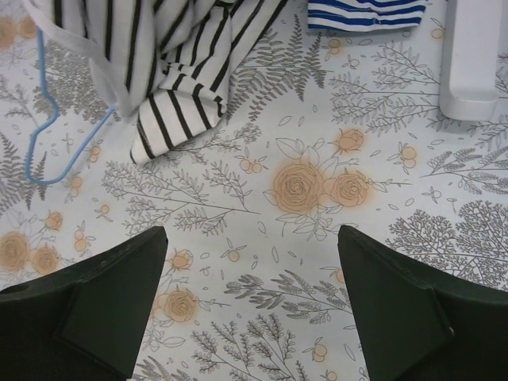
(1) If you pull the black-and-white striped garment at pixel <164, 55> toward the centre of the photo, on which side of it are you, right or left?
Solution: right
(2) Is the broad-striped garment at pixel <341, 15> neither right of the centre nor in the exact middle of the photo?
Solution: no
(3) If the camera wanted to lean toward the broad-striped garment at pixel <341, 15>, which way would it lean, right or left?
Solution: right
